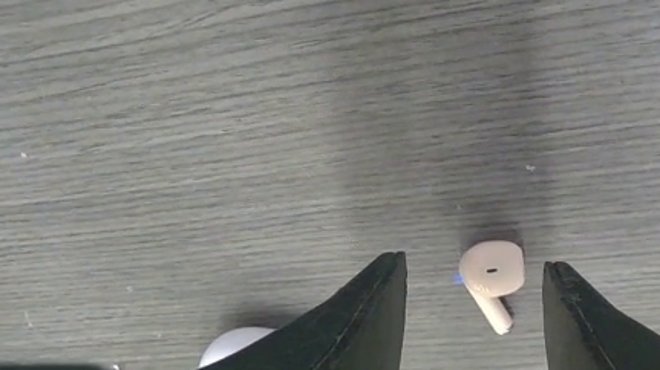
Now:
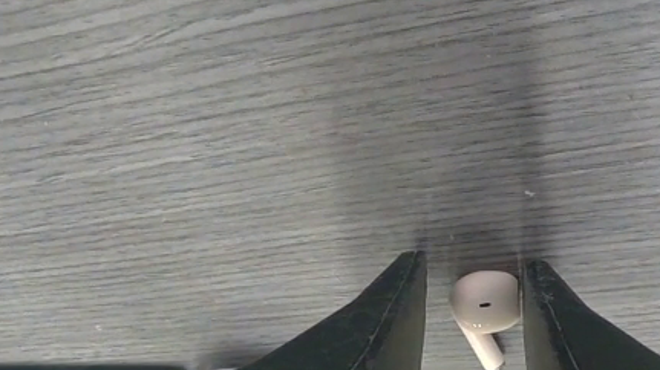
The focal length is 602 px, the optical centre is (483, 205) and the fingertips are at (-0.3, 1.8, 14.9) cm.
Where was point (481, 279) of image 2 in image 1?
[488, 248]
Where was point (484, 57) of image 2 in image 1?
[492, 44]
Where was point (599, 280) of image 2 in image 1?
[591, 248]
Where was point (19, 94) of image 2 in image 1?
[66, 70]
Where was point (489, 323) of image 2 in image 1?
[496, 287]
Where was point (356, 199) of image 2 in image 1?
[372, 171]
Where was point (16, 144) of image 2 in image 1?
[60, 117]
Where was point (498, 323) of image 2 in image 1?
[505, 287]
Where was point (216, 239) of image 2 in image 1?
[243, 207]
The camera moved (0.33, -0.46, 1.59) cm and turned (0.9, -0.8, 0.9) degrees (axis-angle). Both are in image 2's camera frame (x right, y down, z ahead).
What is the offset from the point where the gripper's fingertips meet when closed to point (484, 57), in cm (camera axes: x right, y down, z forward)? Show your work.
Match in image 1: (492, 44)
Lens distortion: small
Corrected for the turn = (492, 44) rotated by (-0.9, 0.8, -0.9) degrees = (498, 54)
Parallax in x = 498 - 484 = 14 px
Pixels from centre = 498 - 483 = 15 px
Depth = (focal length · move right - pixels from centre · move ahead) / parallax = (602 · 0.33 - 15 · 1.59) / 14 = (198.66 - 23.85) / 14 = 174.81 / 14 = 12.5 cm
Right of the camera = (x - centre x) · depth / focal length = (484 - 483) · 12.5 / 602 = 0.0 cm
Down from the camera = (y - centre y) · depth / focal length = (57 - 205) · 12.5 / 602 = -3.1 cm
Offset = (right, down, depth) - fingertips = (0.0, -3.1, 12.5) - (-0.3, 1.8, 14.9) = (0.3, -4.9, -2.4) cm
Between the fingers? no
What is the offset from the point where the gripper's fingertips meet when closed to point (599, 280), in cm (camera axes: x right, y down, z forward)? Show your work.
Match in image 1: (591, 248)
Lens distortion: small
Corrected for the turn = (591, 248) rotated by (-0.9, 0.8, -0.9) degrees = (601, 256)
Parallax in y = 256 - 280 = -24 px
Pixels from centre = 256 - 205 = 51 px
Depth = (focal length · move down - pixels from centre · move ahead) / parallax = (602 · (-0.46) - 51 · 1.59) / (-24) = (-276.92 - 81.09) / (-24) = -358.01 / (-24) = 14.9 cm
Right of the camera = (x - centre x) · depth / focal length = (599 - 483) · 14.9 / 602 = 2.9 cm
Down from the camera = (y - centre y) · depth / focal length = (280 - 205) · 14.9 / 602 = 1.9 cm
Offset = (right, down, depth) - fingertips = (2.9, 1.9, 14.9) - (-0.3, 1.8, 14.9) = (3.2, 0.1, 0.0) cm
Between the fingers? maybe
